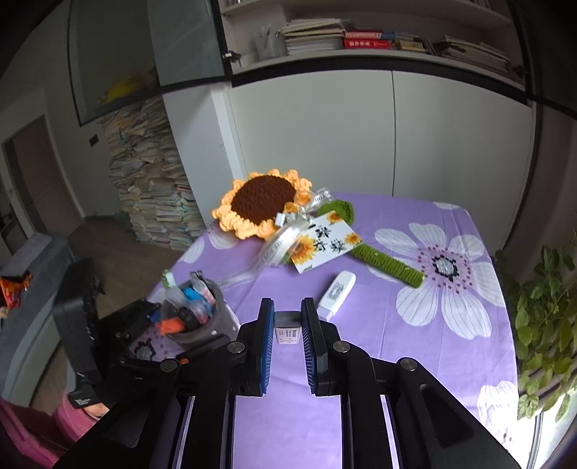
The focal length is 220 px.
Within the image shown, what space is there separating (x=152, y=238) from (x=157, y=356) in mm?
1442

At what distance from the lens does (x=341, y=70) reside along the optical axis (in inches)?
18.64

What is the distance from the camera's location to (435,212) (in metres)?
0.401

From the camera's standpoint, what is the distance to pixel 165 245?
1.400 metres

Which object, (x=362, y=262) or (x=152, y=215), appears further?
(x=152, y=215)

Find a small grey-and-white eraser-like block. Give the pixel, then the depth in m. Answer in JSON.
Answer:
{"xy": [287, 330], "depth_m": 0.120}

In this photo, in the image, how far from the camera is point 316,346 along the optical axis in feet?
0.261

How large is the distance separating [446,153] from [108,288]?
6.343 ft

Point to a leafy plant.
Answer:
(548, 324)

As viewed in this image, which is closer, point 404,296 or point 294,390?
point 294,390

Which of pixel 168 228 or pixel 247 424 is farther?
pixel 168 228

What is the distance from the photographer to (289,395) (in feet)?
0.654

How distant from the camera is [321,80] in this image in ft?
1.655

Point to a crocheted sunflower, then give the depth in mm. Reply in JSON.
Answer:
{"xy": [263, 205], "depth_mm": 400}

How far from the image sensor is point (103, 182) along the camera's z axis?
1.790 m

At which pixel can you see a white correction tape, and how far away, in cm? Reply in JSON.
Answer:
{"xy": [337, 294], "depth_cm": 27.7}

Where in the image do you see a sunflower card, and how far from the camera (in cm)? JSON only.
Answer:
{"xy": [324, 245], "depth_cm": 33.9}

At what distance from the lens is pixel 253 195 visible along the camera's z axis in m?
0.407

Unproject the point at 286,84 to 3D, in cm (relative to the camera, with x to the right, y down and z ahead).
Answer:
(-0.1, -48.8, 54.1)

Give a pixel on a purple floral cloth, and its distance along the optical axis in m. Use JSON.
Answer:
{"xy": [432, 324], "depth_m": 0.227}

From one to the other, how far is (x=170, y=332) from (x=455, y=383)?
11.71 inches

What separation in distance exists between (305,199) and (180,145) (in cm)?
62.8

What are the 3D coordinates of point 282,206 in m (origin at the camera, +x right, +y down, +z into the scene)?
(-0.008, -0.075, 0.409)
